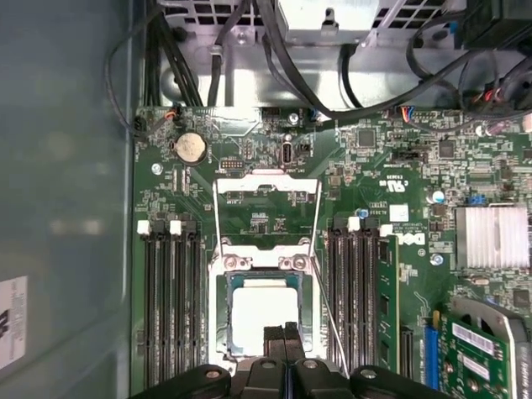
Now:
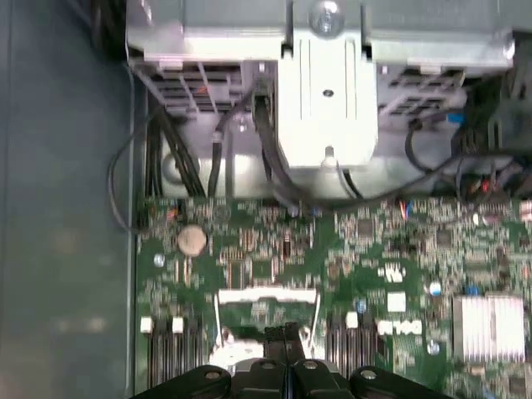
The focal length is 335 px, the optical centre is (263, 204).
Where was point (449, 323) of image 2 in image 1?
[452, 236]
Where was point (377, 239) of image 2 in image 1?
[379, 150]
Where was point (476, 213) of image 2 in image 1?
[479, 126]
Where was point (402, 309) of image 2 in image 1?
[405, 219]
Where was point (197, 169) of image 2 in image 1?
[197, 83]
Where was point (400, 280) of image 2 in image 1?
[402, 190]
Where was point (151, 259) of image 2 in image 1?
[149, 167]
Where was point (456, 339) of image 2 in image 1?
[460, 251]
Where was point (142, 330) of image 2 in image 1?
[139, 233]
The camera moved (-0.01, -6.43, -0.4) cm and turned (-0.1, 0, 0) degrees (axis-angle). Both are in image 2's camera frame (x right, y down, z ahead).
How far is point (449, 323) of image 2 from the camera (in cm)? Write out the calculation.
In image 1: (452, 236)
Lens distortion: small
With the camera's turn undone = (452, 236) rotated by (0.1, 0, 0) degrees = (452, 235)
Disparity in y = 235 − 323 = -88 px
Pixels from centre = 235 − 204 = 31 px
Depth = (focal length × move down − pixels from centre × move ahead) / disparity = (335 × (-6.43) − 31 × (-0.4)) / (-88) = (-2154.05 − (-12.4)) / (-88) = -2141.65 / (-88) = 24.3 cm
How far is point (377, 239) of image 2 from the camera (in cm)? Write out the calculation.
In image 1: (379, 150)
Lens distortion: small
With the camera's turn undone = (379, 150) rotated by (0.1, 0, 0) degrees = (379, 149)
Disparity in y = 149 − 239 = -90 px
Pixels from centre = 149 − 204 = -55 px
Depth = (focal length × move down − pixels from centre × move ahead) / disparity = (335 × (-6.43) − (-55) × (-0.4)) / (-90) = (-2154.05 − 22) / (-90) = -2176.05 / (-90) = 24.2 cm
